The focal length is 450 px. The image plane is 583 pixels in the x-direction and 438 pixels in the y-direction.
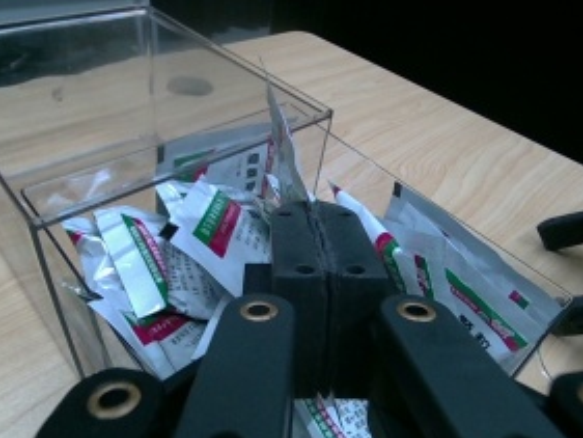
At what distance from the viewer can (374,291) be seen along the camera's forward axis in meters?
0.08

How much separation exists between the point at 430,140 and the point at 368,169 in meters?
0.26

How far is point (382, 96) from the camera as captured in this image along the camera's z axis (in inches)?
20.31

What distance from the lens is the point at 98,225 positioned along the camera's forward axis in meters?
0.18

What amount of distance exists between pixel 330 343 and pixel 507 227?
1.071ft

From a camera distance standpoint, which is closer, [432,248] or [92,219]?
[432,248]

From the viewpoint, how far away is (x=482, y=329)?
179 mm

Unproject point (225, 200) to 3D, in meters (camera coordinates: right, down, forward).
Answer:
(-0.030, -0.008, 0.199)

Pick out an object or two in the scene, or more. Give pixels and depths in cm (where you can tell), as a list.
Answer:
- thin silver sachet (281, 156)
- sachets (212, 225): 17.0 cm

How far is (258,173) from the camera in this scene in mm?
232

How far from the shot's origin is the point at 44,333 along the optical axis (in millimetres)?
237

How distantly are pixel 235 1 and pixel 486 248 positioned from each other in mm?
2339

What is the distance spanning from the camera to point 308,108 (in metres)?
0.24

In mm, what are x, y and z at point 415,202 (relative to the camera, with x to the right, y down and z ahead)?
(54, -7, 200)

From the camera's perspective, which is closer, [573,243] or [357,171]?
[357,171]

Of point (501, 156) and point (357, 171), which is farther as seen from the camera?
point (501, 156)

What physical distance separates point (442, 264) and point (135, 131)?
0.29 metres

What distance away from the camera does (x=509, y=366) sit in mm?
172
